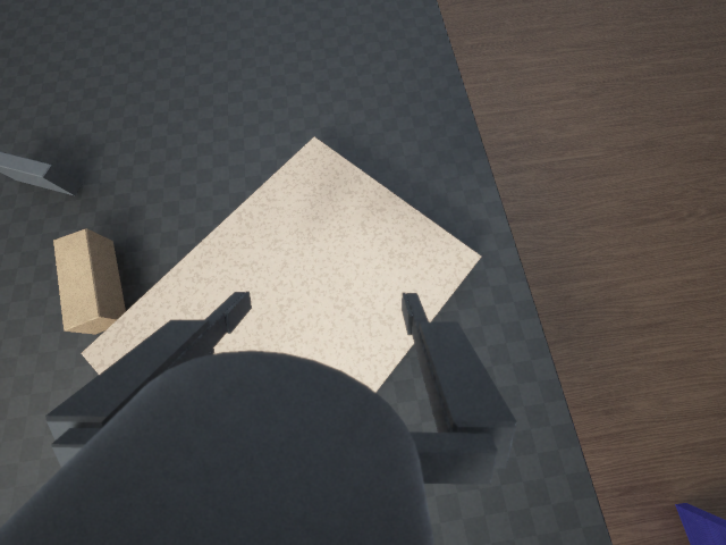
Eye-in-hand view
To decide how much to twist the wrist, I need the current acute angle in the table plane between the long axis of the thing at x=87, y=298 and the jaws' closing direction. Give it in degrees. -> 67
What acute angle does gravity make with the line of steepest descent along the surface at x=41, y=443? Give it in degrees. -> 90
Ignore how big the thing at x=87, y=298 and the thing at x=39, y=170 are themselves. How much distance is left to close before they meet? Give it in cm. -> 6.4
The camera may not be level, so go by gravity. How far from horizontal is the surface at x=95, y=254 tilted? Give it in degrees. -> 89
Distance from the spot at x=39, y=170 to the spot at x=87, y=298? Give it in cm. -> 13.6
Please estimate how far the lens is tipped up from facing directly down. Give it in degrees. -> 17
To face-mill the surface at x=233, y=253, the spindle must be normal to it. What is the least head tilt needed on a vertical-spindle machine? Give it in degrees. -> 0
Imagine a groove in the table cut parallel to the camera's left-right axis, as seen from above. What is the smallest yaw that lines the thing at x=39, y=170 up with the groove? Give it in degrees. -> 16
